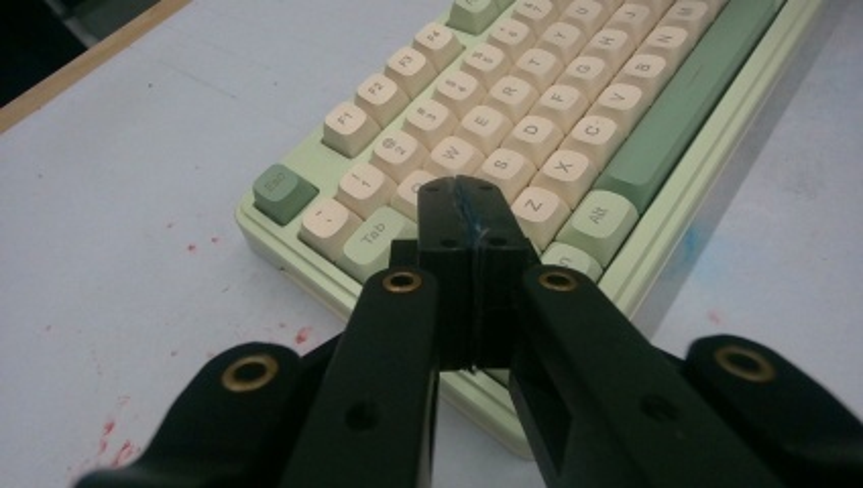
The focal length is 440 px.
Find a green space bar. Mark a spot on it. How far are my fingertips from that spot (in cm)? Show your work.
Where the fingertips would meet: at (451, 225), depth ~ 10.8 cm
Green space bar: at (636, 171), depth ~ 14.3 cm
Ahead = object depth - fingertip depth = 14.3 - 10.8 = 3.5 cm
Right of the fingertips ~ 6.1 cm
Down from the fingertips ~ -1.9 cm
Total distance = sqrt(ahead**2 + right**2 + down**2) = sqrt(3.5**2 + 6.1**2 + (-1.9)**2) = 7.3 cm
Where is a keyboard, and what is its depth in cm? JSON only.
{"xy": [583, 100], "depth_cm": 16.5}
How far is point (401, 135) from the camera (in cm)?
16.6
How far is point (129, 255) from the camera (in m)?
0.21
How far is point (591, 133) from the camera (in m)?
0.15
